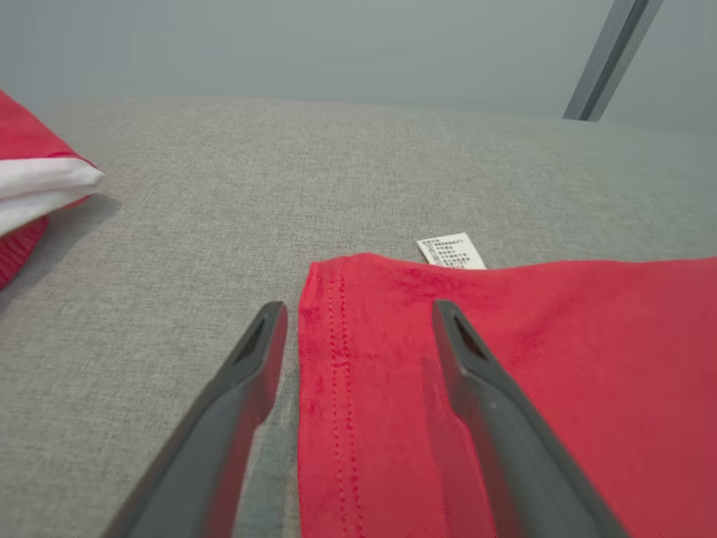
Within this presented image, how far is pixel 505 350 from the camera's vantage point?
13.3 centimetres

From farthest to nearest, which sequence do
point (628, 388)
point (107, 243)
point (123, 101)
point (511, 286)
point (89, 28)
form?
point (89, 28) > point (123, 101) > point (107, 243) > point (511, 286) > point (628, 388)

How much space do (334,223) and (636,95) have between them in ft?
1.911

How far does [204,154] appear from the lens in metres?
0.229

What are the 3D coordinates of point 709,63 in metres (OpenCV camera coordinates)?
(0.488, -0.286, 0.466)

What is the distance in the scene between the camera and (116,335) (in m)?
0.141

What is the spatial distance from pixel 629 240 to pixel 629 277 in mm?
37

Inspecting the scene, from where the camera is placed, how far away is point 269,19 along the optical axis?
44.7cm

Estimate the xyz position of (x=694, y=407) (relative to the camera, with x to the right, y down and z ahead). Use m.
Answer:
(0.116, 0.048, 0.121)

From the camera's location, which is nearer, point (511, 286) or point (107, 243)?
point (511, 286)

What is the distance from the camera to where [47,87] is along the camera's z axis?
516mm

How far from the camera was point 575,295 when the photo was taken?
0.490 ft

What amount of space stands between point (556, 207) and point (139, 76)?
57.0cm

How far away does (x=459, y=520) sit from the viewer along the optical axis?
0.101m

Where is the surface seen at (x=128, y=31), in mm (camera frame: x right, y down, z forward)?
(-299, -308, 458)

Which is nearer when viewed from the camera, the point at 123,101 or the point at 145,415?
the point at 145,415

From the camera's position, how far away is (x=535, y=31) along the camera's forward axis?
17.70 inches

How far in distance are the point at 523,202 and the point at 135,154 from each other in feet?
0.773

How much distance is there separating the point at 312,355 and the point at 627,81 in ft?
2.029

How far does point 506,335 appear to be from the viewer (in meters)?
0.138

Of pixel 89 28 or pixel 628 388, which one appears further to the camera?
pixel 89 28

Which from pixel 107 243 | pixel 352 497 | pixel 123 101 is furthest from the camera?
pixel 123 101

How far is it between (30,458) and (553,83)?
628mm
